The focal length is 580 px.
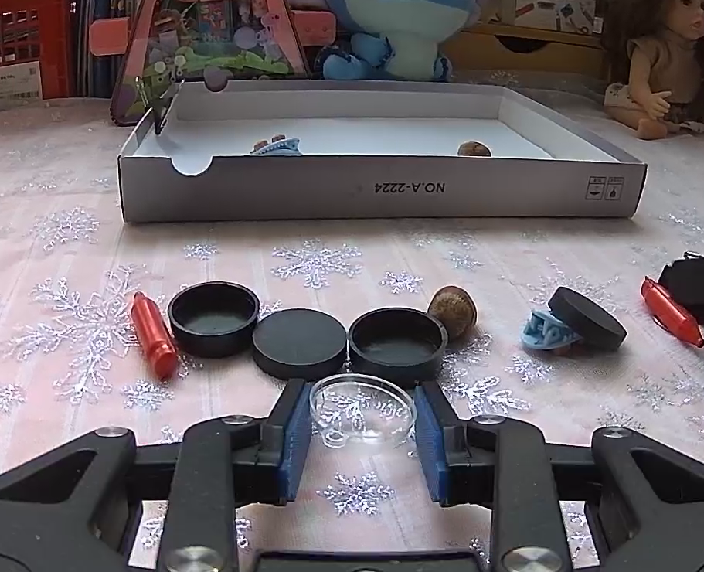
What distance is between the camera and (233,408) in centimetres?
17.6

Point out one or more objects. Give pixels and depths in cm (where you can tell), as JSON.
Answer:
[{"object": "red tube", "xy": [154, 335], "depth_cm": 19.1}, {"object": "walnut", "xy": [451, 306], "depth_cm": 20.7}, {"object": "black disc", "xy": [586, 316], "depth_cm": 19.8}, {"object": "blue toy", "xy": [548, 335], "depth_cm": 20.3}, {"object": "clear round dish", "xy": [364, 413]}]

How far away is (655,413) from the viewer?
177mm

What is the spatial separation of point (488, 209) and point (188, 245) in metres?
0.16

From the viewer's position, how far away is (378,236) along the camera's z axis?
0.28 m

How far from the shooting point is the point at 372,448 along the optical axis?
16.4 centimetres

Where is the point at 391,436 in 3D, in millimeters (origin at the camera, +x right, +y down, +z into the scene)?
(12, 45, 169)

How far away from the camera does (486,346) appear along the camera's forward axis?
0.687 feet

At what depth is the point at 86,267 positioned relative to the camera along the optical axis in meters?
0.24

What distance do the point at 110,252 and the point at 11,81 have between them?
15.27 inches

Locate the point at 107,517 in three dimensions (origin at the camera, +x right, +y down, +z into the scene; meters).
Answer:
(-0.037, 0.035, 0.076)

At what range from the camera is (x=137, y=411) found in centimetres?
17.1

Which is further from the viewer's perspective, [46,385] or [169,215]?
[169,215]

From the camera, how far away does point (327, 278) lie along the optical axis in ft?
0.81

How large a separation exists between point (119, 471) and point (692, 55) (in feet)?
2.32

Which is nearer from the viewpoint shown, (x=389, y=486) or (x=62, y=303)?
(x=389, y=486)

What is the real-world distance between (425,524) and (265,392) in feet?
0.23

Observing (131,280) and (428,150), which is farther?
(428,150)
